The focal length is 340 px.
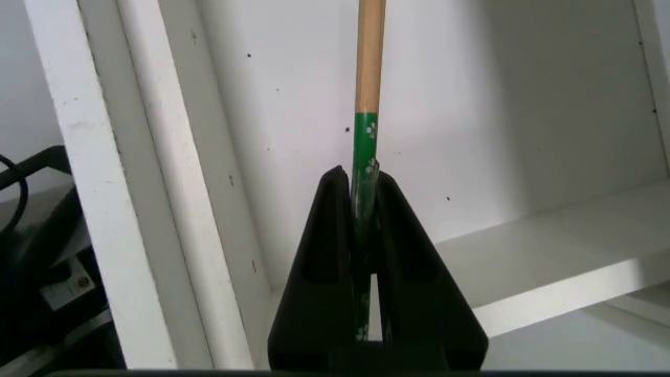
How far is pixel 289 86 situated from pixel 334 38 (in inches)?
2.31

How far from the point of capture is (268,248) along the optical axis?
298mm

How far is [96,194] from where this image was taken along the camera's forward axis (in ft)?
0.394

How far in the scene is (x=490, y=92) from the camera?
0.311 m

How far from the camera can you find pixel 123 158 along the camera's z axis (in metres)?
0.126

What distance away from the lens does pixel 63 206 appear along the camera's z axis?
0.396 metres

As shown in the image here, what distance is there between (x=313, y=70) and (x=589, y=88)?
0.263 metres

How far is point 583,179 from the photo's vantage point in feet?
1.049

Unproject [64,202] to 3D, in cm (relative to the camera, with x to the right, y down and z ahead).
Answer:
(-31.6, 1.5, 39.8)

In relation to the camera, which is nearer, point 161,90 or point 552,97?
point 161,90

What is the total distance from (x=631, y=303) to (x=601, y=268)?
0.029 metres

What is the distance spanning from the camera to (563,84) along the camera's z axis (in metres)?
0.316

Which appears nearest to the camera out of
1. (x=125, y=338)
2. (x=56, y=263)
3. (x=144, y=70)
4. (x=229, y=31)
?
(x=125, y=338)

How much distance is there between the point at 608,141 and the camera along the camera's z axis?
1.050 ft

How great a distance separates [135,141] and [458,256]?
0.759 feet

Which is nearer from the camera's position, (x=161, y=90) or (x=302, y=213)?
(x=161, y=90)

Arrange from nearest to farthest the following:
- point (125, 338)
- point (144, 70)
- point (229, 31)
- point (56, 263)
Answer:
point (125, 338) < point (144, 70) < point (229, 31) < point (56, 263)

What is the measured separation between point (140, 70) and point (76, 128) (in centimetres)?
4.8

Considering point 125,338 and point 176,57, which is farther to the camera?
point 176,57

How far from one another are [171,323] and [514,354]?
0.967 feet

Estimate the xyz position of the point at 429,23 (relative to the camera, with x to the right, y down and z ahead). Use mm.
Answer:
(89, -151, 304)

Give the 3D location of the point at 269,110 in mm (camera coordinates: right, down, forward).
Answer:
(-54, -69, 295)

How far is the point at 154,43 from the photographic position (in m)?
0.158
